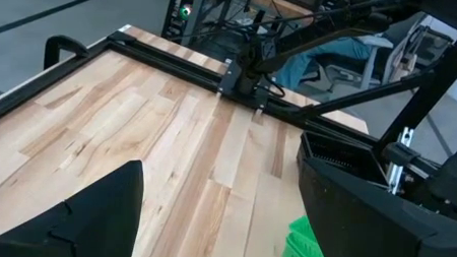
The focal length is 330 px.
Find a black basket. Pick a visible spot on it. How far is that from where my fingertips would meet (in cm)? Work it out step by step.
Where the fingertips would meet: pixel (221, 174), depth ≈ 11.0 cm
Black basket: pixel (348, 157), depth ≈ 70.3 cm
Ahead = object depth - fingertip depth = 70.3 - 11.0 = 59.3 cm
Right of the fingertips ≈ 32.8 cm
Down from the fingertips ≈ 6.9 cm
Straight-line distance = sqrt(ahead^2 + right^2 + down^2) = sqrt(59.3^2 + 32.8^2 + 6.9^2) = 68.1 cm
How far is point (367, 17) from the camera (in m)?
0.51
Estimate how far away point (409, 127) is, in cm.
74.9
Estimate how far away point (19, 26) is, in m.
2.56
